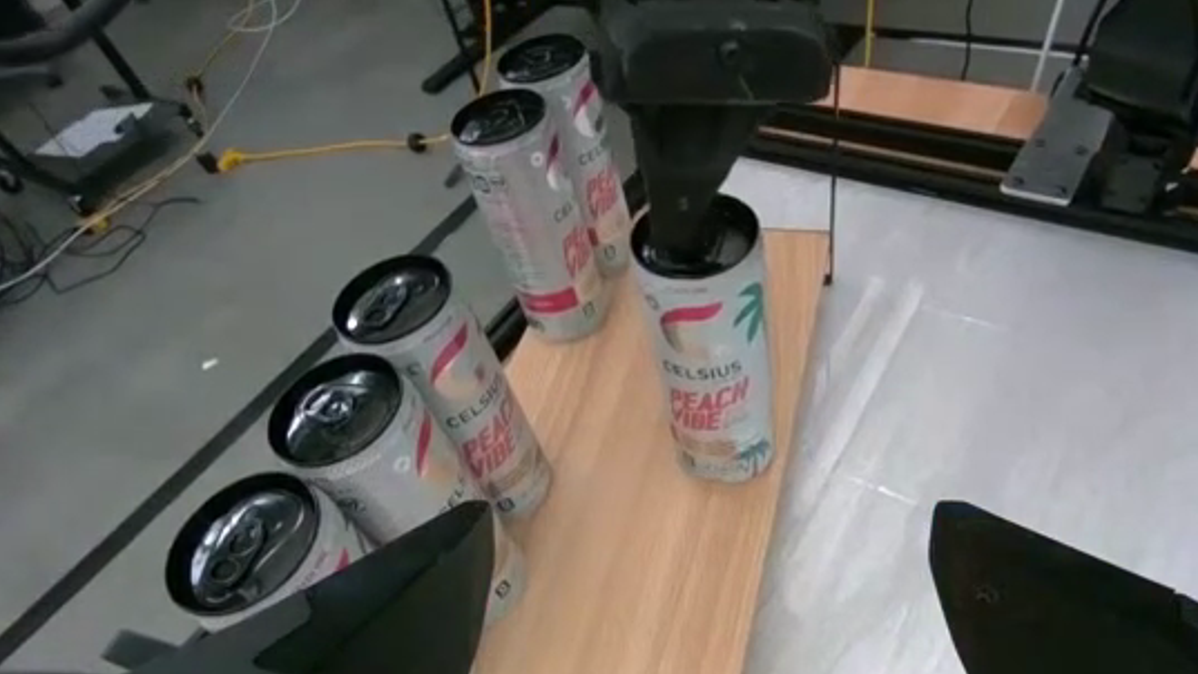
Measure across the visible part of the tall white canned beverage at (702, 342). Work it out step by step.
Physical size: about 5.3 cm
Endpoints: (653, 349), (768, 334)
Size in the image = sqrt((768 - 653)^2 + (349 - 334)^2) = 116 px
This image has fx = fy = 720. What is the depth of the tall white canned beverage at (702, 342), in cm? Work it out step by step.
Depth = focal length * physical size / size in the image = 720 * 5.3 / 116 = 32.9 cm
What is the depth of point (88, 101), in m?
2.977
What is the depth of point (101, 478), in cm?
173.6
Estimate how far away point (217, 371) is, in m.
1.910
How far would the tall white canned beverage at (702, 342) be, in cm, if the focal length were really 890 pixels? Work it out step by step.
Depth = focal length * physical size / size in the image = 890 * 5.3 / 116 = 40.7 cm
